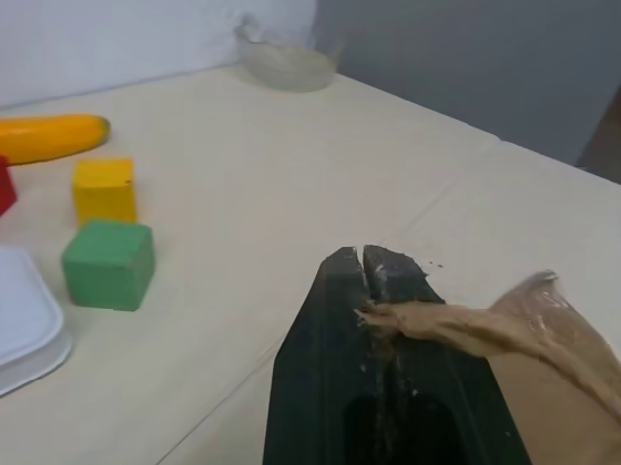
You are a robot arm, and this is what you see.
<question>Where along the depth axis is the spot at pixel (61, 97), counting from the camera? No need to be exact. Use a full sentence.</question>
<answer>The spot at pixel (61, 97) sits 53 cm from the camera.</answer>
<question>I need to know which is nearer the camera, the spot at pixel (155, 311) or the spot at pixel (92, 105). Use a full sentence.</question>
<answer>Comparing how far the spot at pixel (155, 311) and the spot at pixel (92, 105) are from the camera, the nearer is the spot at pixel (155, 311).</answer>
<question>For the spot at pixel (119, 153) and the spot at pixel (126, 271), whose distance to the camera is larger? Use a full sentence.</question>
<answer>Comparing how far the spot at pixel (119, 153) and the spot at pixel (126, 271) are from the camera, the farther is the spot at pixel (119, 153).</answer>
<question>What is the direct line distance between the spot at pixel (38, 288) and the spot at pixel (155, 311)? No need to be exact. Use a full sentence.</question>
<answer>The actual distance between the spot at pixel (38, 288) and the spot at pixel (155, 311) is close to 7 cm.</answer>
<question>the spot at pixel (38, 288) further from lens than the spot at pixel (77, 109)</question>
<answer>No</answer>
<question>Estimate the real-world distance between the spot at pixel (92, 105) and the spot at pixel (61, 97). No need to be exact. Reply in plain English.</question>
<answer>Straight-line distance, the spot at pixel (92, 105) to the spot at pixel (61, 97): 4 cm.</answer>
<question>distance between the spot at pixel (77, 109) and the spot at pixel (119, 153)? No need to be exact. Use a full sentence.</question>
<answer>The distance of the spot at pixel (77, 109) from the spot at pixel (119, 153) is about 12 cm.</answer>
